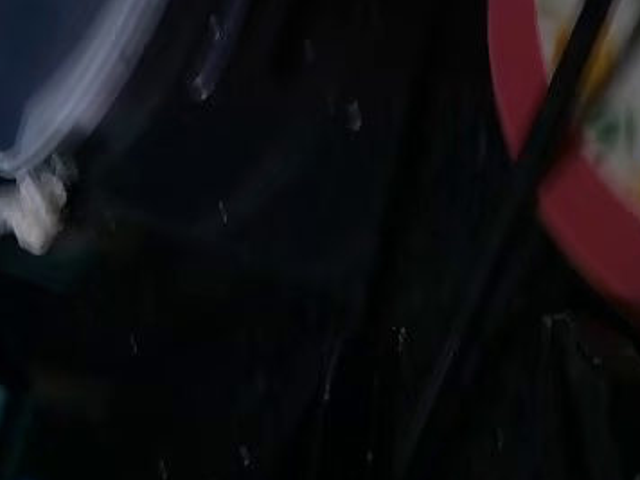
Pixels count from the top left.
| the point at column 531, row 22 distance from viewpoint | 15 cm. |
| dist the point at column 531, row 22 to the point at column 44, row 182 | 29 cm. |
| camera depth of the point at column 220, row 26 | 31 cm. |
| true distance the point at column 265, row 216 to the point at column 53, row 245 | 19 cm. |
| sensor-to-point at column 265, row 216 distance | 23 cm. |
